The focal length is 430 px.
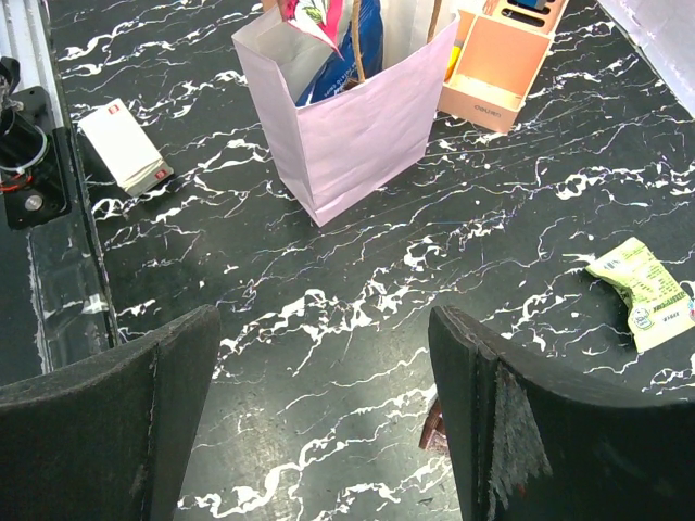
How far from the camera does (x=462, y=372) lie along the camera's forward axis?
0.117 m

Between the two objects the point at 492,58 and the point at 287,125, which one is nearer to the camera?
the point at 287,125

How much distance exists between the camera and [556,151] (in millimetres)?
496

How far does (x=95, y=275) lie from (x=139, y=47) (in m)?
0.324

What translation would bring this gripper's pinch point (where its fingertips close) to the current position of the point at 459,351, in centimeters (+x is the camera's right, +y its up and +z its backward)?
(3.9, -0.7, 3.1)

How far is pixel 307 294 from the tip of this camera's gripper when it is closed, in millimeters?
304

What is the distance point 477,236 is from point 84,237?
44.4cm

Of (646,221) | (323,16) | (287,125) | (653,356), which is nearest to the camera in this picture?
(323,16)

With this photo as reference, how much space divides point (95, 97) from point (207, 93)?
0.150 m

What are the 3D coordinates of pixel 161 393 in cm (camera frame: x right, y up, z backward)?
(-4.4, -3.0, -10.0)

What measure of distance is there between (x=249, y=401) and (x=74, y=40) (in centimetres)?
55.1

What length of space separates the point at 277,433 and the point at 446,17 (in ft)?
1.258

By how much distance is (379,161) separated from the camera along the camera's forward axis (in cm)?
41.7

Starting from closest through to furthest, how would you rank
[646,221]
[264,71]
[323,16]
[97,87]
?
1. [323,16]
2. [264,71]
3. [646,221]
4. [97,87]

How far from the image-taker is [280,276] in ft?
1.504

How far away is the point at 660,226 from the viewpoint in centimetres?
46.0

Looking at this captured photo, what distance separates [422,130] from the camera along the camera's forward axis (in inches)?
16.99

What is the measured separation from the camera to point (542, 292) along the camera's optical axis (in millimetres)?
441

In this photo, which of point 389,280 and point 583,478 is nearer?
point 583,478

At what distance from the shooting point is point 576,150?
0.495 metres

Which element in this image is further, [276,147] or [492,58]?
[492,58]

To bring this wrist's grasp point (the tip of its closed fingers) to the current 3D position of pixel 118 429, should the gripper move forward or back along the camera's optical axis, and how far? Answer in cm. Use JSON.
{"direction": "back", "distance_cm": 6.9}

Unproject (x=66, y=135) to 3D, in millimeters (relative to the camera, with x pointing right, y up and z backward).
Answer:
(-355, 163, -533)

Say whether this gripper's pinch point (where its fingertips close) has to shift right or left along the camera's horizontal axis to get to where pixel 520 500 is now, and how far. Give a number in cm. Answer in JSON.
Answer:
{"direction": "right", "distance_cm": 4.2}

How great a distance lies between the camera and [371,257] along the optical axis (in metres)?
0.461

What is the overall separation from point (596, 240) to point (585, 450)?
18.27 inches

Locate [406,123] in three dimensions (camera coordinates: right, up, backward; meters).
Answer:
(0.053, 0.127, -0.384)
